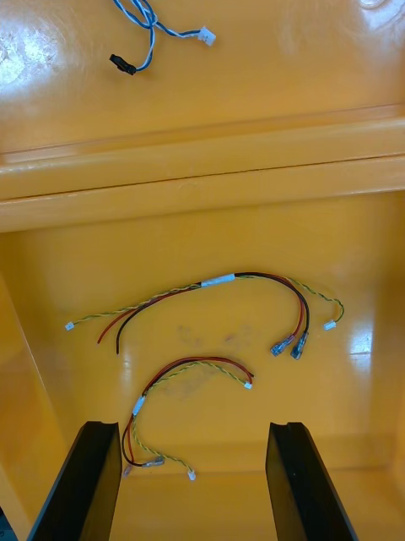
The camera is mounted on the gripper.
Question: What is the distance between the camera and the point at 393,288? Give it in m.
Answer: 0.233 meters

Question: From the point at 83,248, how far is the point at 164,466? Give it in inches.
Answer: 8.8 inches

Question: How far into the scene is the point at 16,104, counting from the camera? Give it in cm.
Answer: 19.6 centimeters

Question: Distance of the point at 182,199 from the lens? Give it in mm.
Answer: 150 millimeters

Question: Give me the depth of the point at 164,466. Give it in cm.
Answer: 31.5 centimeters

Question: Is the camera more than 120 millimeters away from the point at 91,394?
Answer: yes

